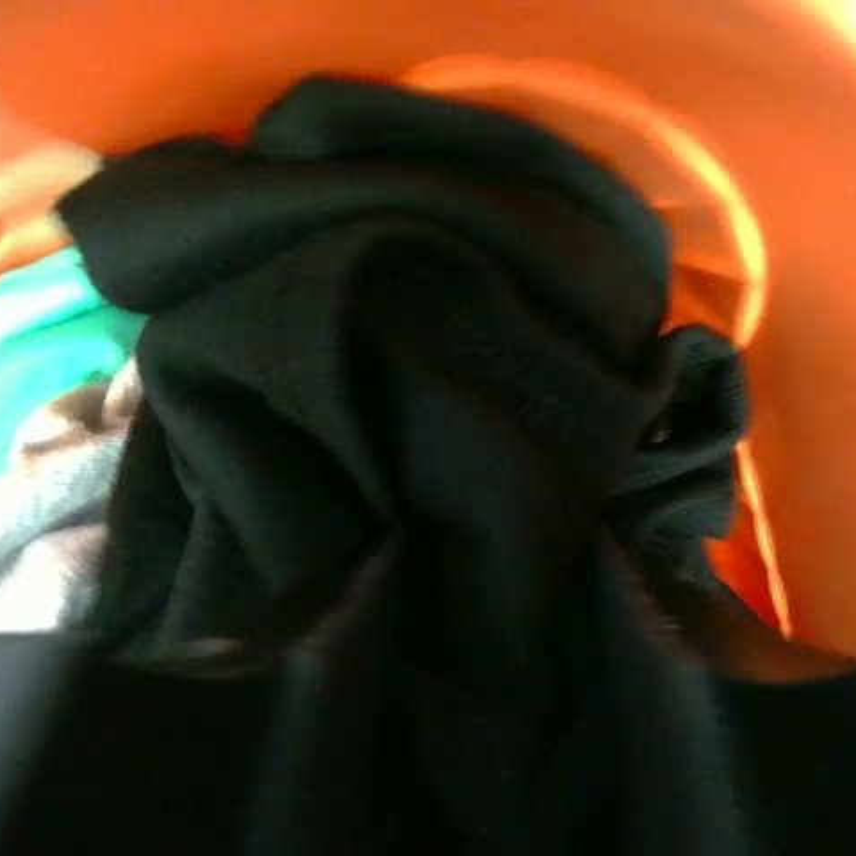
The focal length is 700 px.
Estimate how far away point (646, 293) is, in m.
0.125
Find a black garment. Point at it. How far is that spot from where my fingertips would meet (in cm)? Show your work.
Where the fingertips would meet: at (496, 519), depth ≈ 14.9 cm
Black garment: at (407, 364), depth ≈ 11.3 cm
Ahead = object depth − fingertip depth = 11.3 − 14.9 = -3.6 cm
Right of the fingertips ≈ -1.4 cm
Down from the fingertips ≈ -2.9 cm
Straight-line distance = √(ahead² + right² + down²) = √((-3.6)² + (-1.4)² + (-2.9)²) = 4.8 cm
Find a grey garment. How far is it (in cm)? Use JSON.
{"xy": [15, 543], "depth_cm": 12.9}
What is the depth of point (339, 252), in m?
0.110
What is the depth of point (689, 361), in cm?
13.1
